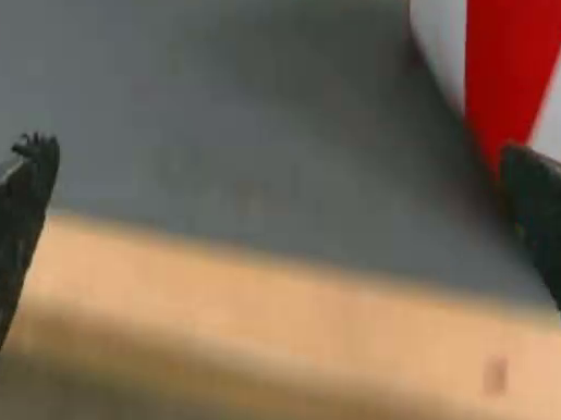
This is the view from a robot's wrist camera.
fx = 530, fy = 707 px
In three-dimensional space, how far apart are the point at (x=536, y=173) and the point at (x=437, y=86)?
29.6 centimetres
Please tell me whether the point at (x=421, y=377) or the point at (x=476, y=222) is farther from the camera.
the point at (x=476, y=222)
For this image, determine the depth of the point at (x=536, y=173).
11.7 centimetres
Relative to the camera, is the point at (x=92, y=208) farther off than the point at (x=437, y=86)?
no
What's the distance to the point at (x=299, y=256) from the camera position?
25.6 centimetres
How far does the point at (x=537, y=113) lie from the point of view of this shot?
23.8 centimetres
Using depth, how far is the point at (x=537, y=113) from the point at (x=299, y=256)?
11.5 centimetres
